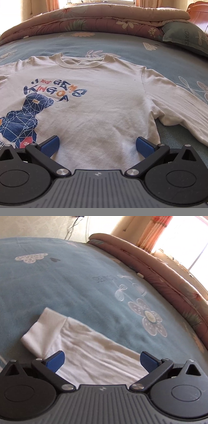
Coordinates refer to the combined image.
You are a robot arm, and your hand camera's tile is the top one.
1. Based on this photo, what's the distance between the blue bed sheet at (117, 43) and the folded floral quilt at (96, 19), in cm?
They're about 39.4 centimetres apart.
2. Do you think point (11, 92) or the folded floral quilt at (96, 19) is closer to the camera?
Point (11, 92) is nearer.
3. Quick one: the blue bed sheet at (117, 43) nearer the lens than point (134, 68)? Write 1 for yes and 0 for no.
0
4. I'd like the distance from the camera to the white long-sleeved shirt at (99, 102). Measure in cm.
The depth is 19.3 centimetres.
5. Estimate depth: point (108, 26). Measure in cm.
Somewhere near 68.4 centimetres.
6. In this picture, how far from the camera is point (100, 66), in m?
Roughly 0.290 metres.
